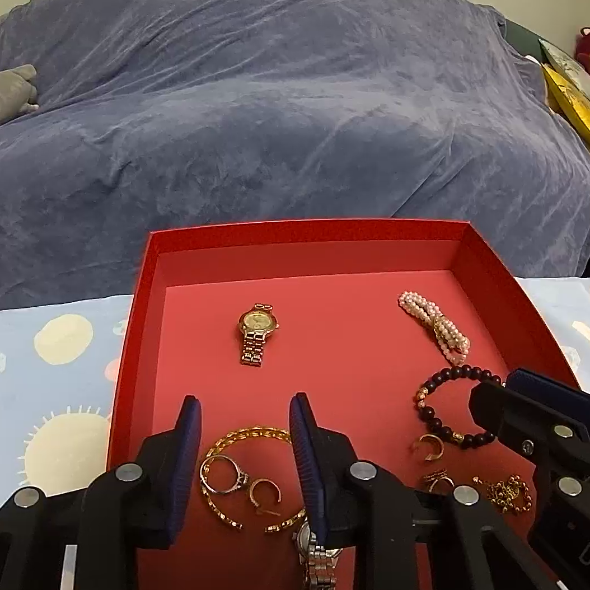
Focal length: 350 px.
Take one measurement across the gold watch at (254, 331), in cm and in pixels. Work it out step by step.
Physical size ≈ 4.1 cm
Endpoints: (240, 363), (267, 305)
Size in the image = sqrt((267 - 240)^2 + (363 - 305)^2) = 64 px
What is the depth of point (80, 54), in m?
0.790
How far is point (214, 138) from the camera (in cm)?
56.9
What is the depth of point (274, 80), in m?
0.722
